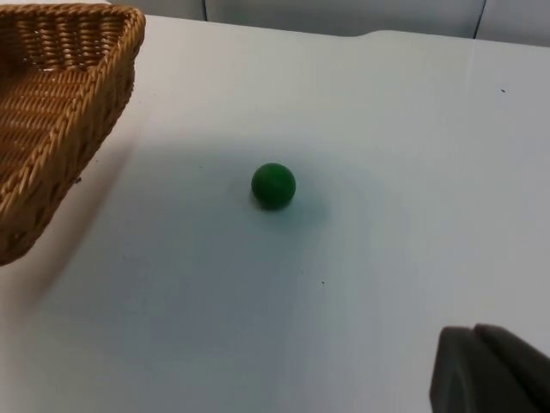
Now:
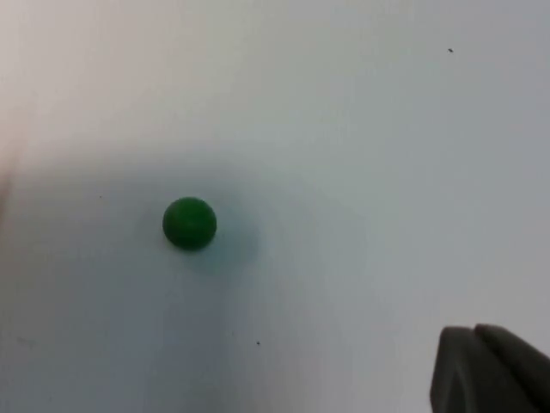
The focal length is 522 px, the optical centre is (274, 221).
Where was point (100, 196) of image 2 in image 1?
[201, 167]
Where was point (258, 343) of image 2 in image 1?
[322, 283]
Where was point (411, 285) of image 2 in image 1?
[462, 252]
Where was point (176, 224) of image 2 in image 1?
[263, 181]
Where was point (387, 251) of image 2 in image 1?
[441, 226]
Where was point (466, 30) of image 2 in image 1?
[516, 81]
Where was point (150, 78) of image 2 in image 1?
[249, 94]
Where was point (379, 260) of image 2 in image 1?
[434, 232]
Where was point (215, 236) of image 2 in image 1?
[293, 198]
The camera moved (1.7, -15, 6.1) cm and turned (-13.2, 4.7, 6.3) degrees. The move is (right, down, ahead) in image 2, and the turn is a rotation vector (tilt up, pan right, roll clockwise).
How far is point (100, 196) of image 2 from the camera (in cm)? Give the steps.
Match in image 1: (201, 167)
Lens distortion: small
Without the rotation = (201, 167) rotated by (13.2, -4.7, -6.3) degrees = (139, 50)
Disparity in y = 50 - 196 = -146 px
Pixels from centre = 50 - 221 = -171 px
Depth = (focal length · move down - pixels from centre · move ahead) / disparity = (522 · (-15) - (-171) · 6.1) / (-146) = (-7830 - (-1043.1)) / (-146) = -6786.9 / (-146) = 46.5 cm
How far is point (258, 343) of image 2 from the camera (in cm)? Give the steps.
Match in image 1: (322, 283)
Lens distortion: small
Without the rotation = (322, 283) rotated by (13.2, -4.7, -6.3) degrees = (279, 159)
Disparity in y = 159 - 343 = -184 px
Pixels from centre = 159 - 221 = -62 px
Depth = (focal length · move down - pixels from centre · move ahead) / disparity = (522 · (-15) - (-62) · 6.1) / (-184) = (-7830 - (-378.2)) / (-184) = -7451.8 / (-184) = 40.5 cm
